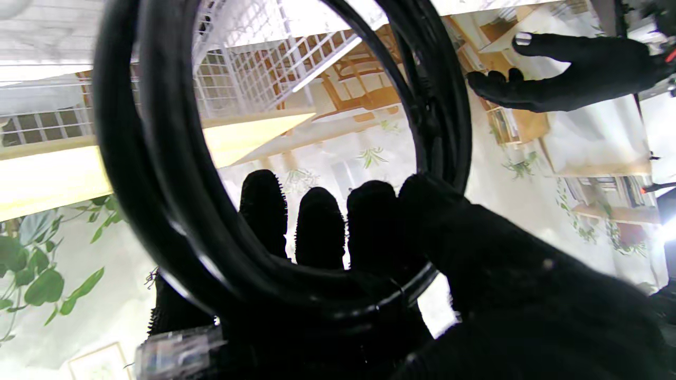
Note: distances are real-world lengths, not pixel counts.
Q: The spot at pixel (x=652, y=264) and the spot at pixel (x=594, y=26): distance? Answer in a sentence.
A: Taking depth into account, the spot at pixel (x=652, y=264) and the spot at pixel (x=594, y=26) are 92.5 centimetres apart.
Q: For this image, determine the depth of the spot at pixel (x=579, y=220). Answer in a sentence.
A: The range from the camera to the spot at pixel (x=579, y=220) is 98.5 centimetres.
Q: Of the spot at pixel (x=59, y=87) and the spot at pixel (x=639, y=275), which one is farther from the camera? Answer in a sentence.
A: Of the two, the spot at pixel (x=639, y=275) and the spot at pixel (x=59, y=87), the farther is the spot at pixel (x=639, y=275).
